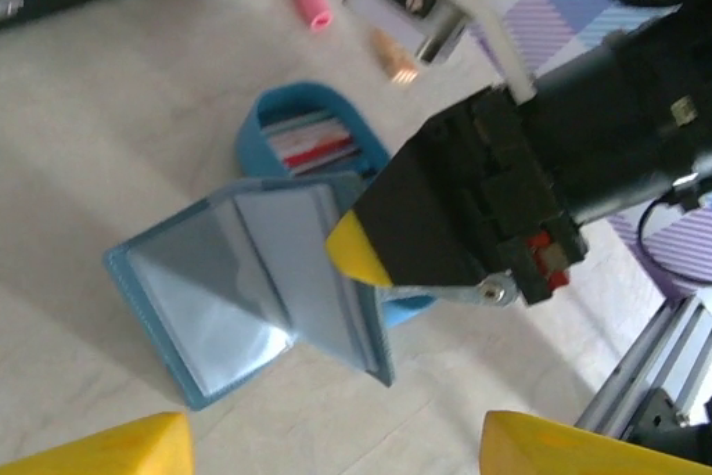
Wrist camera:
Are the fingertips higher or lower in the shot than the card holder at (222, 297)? In the shot, the fingertips appear lower than the card holder at (222, 297).
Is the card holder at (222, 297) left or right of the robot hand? Pretty sure it's left.
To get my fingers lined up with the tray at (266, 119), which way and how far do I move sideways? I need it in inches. 1.9 inches to the left, roughly.
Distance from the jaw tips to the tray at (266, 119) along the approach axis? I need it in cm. Roughly 32.5 centimeters ahead of the tips.
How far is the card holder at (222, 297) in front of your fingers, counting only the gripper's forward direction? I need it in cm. That'd be 17.3 centimeters.
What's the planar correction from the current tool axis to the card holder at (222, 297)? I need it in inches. It's 2.3 inches to the left and 3.2 inches down in the gripper's frame.
